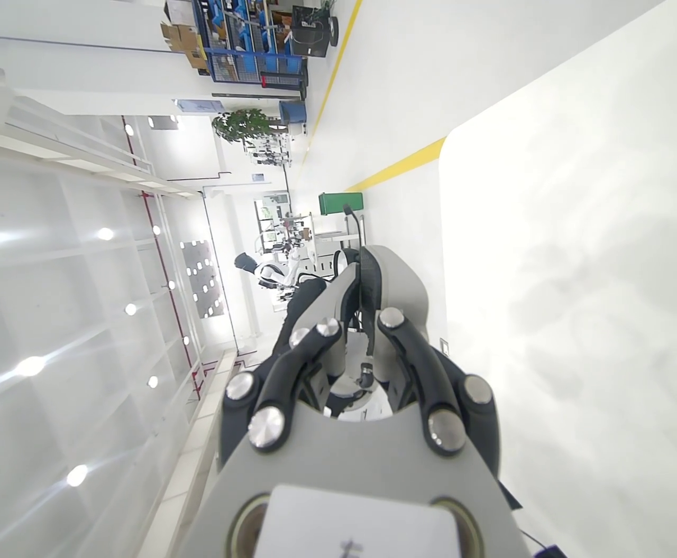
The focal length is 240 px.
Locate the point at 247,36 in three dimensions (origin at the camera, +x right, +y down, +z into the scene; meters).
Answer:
(-1.786, -3.597, 3.781)

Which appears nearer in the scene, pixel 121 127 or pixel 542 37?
pixel 542 37

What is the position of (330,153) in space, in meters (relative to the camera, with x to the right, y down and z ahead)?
(-0.434, -1.677, 3.662)

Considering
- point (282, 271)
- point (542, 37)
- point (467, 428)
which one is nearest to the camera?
point (467, 428)

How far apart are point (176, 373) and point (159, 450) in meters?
1.632

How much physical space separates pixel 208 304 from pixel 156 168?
3.806 meters

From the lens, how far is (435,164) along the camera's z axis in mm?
1451

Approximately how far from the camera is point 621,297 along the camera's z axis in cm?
22.0

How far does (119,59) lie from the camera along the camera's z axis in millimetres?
3787

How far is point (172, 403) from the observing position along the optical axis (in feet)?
18.473

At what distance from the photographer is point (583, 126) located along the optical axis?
228 millimetres

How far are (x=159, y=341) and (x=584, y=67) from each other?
7.524 metres

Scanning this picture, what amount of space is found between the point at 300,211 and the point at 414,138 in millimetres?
5006

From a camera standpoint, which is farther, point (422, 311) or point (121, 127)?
point (121, 127)

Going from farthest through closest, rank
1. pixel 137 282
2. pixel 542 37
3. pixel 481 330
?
pixel 137 282, pixel 542 37, pixel 481 330

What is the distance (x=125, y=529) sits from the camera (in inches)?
156.38

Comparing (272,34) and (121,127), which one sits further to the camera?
(121,127)

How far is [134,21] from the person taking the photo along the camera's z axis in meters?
3.722

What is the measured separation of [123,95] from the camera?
3.952m

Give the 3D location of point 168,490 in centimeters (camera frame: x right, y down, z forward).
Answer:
(-391.3, 471.7, 483.3)

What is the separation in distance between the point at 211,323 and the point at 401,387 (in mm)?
8341

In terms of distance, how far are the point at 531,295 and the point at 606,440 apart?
6.29 inches

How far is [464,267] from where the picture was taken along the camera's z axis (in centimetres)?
40.6
